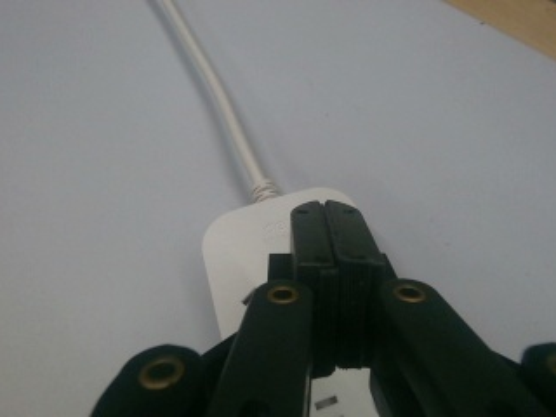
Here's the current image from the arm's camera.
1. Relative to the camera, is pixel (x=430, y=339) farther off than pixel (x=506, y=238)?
No.
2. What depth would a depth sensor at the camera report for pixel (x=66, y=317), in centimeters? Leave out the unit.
17.3
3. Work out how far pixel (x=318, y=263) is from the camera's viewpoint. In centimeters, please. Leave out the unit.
7.5
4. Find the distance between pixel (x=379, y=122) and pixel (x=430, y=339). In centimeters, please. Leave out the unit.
18.8
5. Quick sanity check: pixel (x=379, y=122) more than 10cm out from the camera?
Yes.
